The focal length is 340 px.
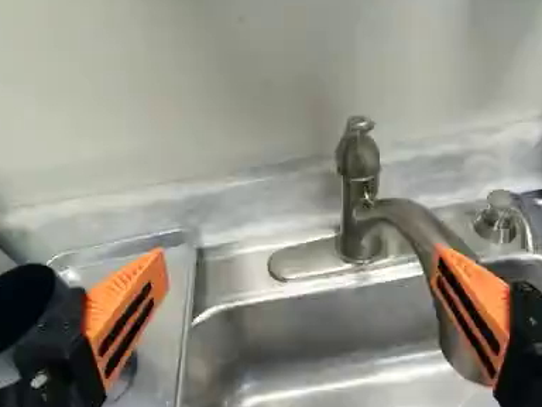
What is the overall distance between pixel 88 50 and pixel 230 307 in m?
0.349

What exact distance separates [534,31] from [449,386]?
514 millimetres

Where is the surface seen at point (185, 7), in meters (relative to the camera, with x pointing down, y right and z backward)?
(-0.201, -0.087, -0.340)

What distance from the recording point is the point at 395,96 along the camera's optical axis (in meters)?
0.426

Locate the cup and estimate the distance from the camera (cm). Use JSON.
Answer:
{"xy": [4, 313], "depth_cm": 34.5}

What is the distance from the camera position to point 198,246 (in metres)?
0.535

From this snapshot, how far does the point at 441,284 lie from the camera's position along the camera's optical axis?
0.168m

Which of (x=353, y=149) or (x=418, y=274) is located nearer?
(x=353, y=149)

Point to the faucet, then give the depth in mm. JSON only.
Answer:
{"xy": [357, 185], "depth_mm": 363}

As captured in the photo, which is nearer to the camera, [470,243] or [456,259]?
[456,259]

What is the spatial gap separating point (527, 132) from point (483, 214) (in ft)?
0.455

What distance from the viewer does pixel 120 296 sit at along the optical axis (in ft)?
0.482

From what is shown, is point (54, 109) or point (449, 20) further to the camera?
point (54, 109)

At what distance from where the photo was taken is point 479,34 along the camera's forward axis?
1.219 ft

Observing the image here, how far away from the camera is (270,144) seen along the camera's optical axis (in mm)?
472

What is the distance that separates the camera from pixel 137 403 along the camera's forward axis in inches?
15.56

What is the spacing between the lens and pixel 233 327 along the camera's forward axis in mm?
490

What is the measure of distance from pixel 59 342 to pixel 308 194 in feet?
1.353

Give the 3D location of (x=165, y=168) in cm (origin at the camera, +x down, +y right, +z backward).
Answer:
(-5.0, -14.8, -49.1)
